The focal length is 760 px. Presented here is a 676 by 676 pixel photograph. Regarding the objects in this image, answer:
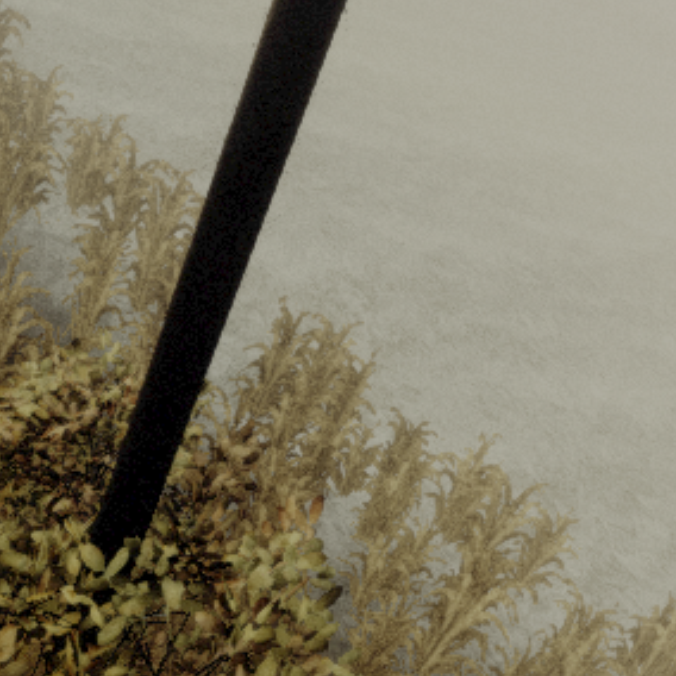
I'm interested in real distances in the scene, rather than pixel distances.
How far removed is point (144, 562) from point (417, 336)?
31.4ft

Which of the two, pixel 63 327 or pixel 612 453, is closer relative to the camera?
pixel 63 327

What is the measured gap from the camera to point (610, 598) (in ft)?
33.2

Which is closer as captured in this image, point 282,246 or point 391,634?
point 391,634

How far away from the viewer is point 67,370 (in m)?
6.56

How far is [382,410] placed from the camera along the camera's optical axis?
38.4 feet

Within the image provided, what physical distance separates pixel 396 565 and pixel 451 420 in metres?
4.16

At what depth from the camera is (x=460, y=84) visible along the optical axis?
28431 mm

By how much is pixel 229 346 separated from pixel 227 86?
1025 centimetres

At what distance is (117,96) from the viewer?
1699 cm

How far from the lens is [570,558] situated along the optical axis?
10.5 metres

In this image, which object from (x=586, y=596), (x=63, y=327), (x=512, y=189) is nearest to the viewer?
(x=586, y=596)

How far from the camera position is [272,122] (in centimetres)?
295

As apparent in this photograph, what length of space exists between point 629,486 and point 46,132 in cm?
1148

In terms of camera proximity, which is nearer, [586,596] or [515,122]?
[586,596]

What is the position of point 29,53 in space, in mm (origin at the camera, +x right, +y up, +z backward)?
(-6393, 6153, -17197)

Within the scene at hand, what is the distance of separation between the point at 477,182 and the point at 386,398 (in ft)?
34.1

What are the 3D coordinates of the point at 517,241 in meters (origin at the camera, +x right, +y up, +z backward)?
(4.49, 2.41, -18.14)

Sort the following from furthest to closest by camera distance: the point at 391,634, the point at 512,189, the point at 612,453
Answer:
the point at 512,189
the point at 612,453
the point at 391,634

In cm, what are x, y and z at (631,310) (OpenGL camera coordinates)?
(706, 68, -1726)

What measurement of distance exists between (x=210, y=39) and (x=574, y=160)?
1262 cm

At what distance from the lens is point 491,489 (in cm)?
901
